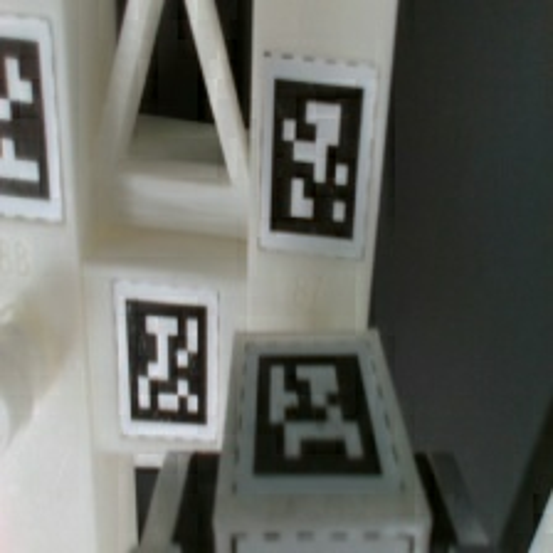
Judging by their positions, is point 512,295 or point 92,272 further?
point 512,295

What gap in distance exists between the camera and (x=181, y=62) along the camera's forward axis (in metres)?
0.180

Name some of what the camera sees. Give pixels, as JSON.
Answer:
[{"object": "chair", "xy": [198, 149]}]

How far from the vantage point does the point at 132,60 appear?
9.6 centimetres

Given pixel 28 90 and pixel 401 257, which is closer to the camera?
pixel 28 90

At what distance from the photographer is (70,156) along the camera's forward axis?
9.1 centimetres

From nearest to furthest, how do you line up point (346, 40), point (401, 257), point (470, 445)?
point (346, 40) < point (401, 257) < point (470, 445)

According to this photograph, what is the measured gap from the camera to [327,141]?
9.1 cm

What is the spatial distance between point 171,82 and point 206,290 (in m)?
0.104

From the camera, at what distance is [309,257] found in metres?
0.096

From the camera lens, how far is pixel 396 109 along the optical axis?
0.187 metres

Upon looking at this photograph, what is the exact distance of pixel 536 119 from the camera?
0.619ft

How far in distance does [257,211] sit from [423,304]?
0.143 m

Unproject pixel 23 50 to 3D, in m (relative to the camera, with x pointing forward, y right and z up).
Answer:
(0.085, -0.056, 0.027)

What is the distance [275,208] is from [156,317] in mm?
34

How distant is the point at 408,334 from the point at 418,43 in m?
0.085

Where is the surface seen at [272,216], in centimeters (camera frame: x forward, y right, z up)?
(9.4, -0.2, 0.8)

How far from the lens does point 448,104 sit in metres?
0.187
